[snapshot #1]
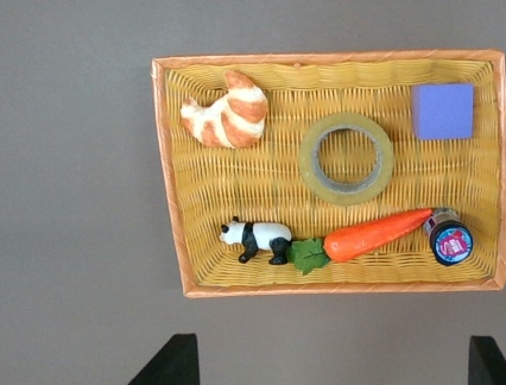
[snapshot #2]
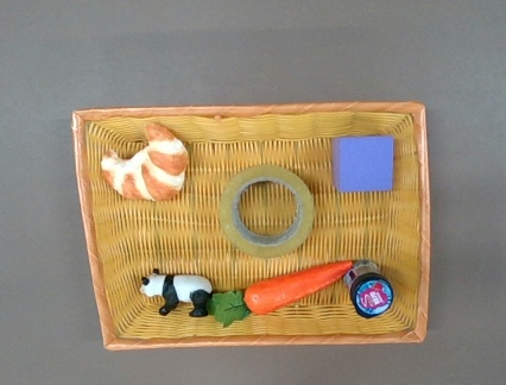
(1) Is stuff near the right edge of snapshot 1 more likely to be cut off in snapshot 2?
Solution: no
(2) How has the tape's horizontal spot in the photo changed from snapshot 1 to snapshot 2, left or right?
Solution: left
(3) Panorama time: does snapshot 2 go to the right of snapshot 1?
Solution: yes
